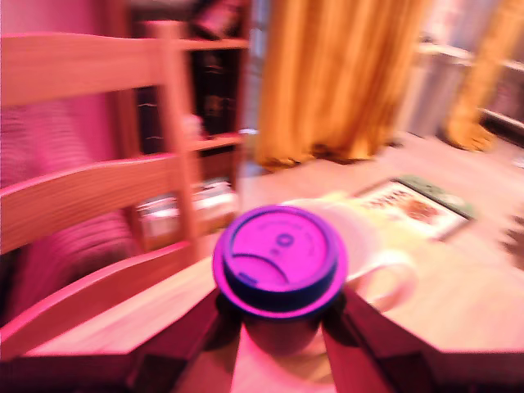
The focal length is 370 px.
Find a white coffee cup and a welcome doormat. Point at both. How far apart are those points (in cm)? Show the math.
White coffee cup: at (368, 258), depth ≈ 23.0 cm
Welcome doormat: at (412, 201), depth ≈ 178.4 cm
Offset in the image plane ≈ 64.6 cm
Depth offset = 178.4 − 23.0 = 155.4 cm
Distance = √(offset in the image plane² + depth offset²) = √(64.6² + 155.4²) = 168.3 cm
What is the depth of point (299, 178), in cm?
187.2
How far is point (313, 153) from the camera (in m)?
2.090
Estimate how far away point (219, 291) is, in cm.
10.6
